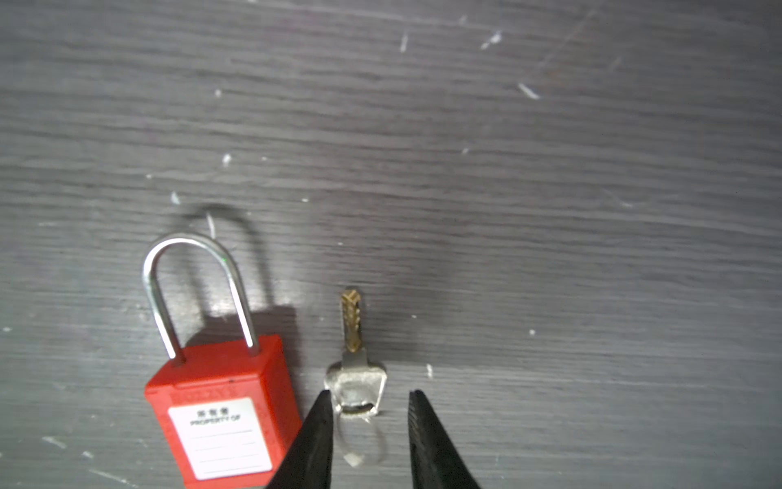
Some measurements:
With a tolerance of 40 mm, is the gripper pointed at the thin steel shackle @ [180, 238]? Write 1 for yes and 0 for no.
0

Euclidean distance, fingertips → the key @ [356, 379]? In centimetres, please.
1.6

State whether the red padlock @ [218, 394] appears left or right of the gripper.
left

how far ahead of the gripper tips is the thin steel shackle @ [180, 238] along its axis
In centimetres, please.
1.8

